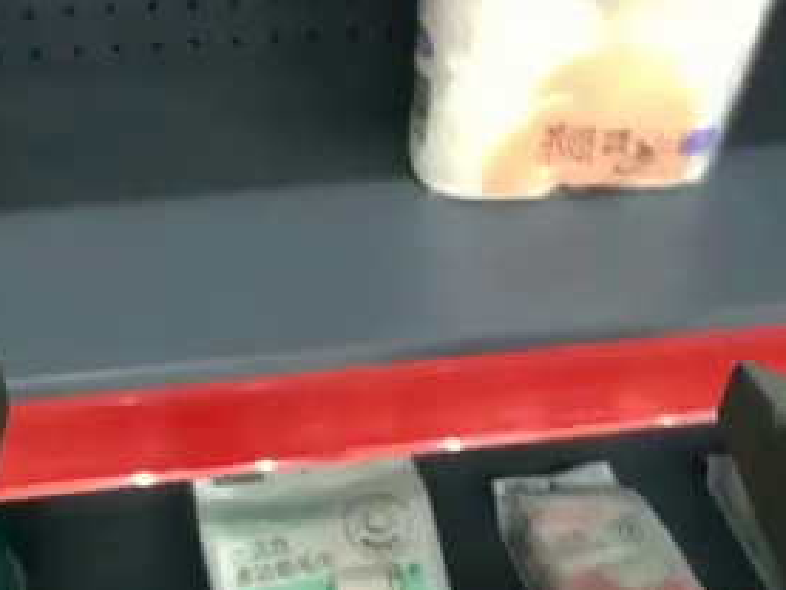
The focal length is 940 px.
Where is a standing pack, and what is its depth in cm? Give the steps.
Location: (585, 49)
Edge pixels: (415, 53), (753, 53)
Span in pixels = 753 - 415 = 338 px
True span: about 15.1 cm
Depth = focal length * true span / span in pixels = 940 * 15.1 / 338 = 42.0 cm
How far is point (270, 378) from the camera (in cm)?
37.7
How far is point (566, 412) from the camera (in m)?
0.389
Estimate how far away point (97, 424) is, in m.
0.375
